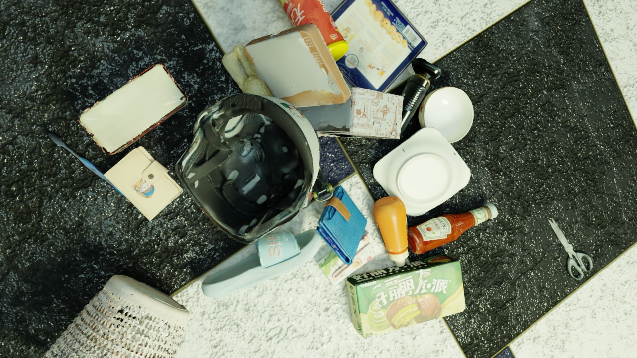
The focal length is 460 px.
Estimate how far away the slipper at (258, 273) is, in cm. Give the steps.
Opposite edges: (203, 293), (320, 239)
Actual size parallel to the image plane ~ 24.3 cm
Size in pixels = sqrt((320 - 203)**2 + (293 - 239)**2) = 129 px
Depth = focal length * actual size / size in pixels = 460 * 24.3 / 129 = 86.7 cm
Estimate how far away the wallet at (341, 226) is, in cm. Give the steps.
Opposite edges: (338, 186), (350, 264)
Actual size parallel to the image plane ~ 15.1 cm
Size in pixels = sqrt((350 - 338)**2 + (264 - 186)**2) = 79 px
Depth = focal length * actual size / size in pixels = 460 * 15.1 / 79 = 87.9 cm
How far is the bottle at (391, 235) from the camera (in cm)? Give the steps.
Opposite edges: (381, 198), (403, 265)
Actual size parallel to the image plane ~ 14.5 cm
Size in pixels = sqrt((403 - 381)**2 + (265 - 198)**2) = 71 px
Depth = focal length * actual size / size in pixels = 460 * 14.5 / 71 = 93.9 cm
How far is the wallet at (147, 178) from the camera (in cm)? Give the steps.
Opposite edges: (122, 158), (169, 204)
Actual size parallel to the image plane ~ 11.9 cm
Size in pixels = sqrt((169 - 122)**2 + (204 - 158)**2) = 66 px
Depth = focal length * actual size / size in pixels = 460 * 11.9 / 66 = 82.9 cm
